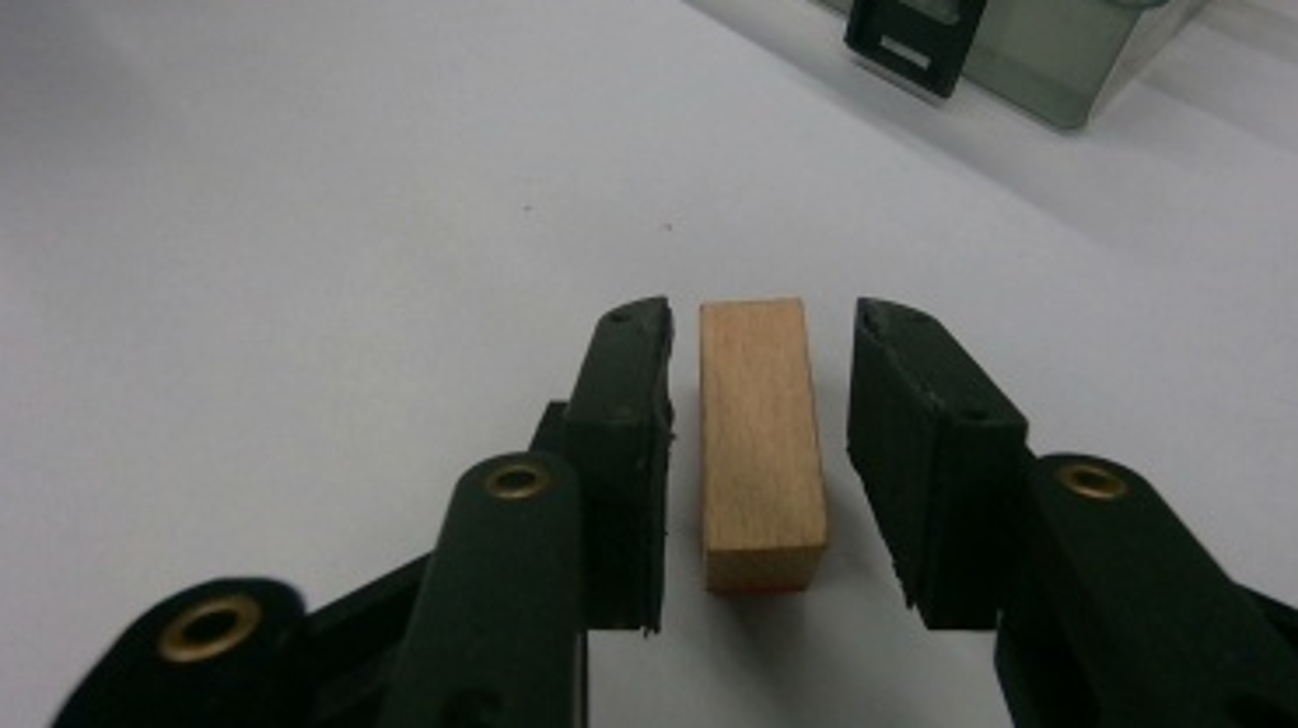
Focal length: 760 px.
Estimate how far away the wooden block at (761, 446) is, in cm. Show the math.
Real size ≈ 1.5 cm
Edges: (701, 446), (816, 446)
Size in pixels = 816 - 701 = 115 px
Distance = focal length · real size / size in pixels = 760 · 1.5 / 115 = 9.9 cm
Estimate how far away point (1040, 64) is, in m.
0.149
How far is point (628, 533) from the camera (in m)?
0.071
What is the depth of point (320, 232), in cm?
15.1
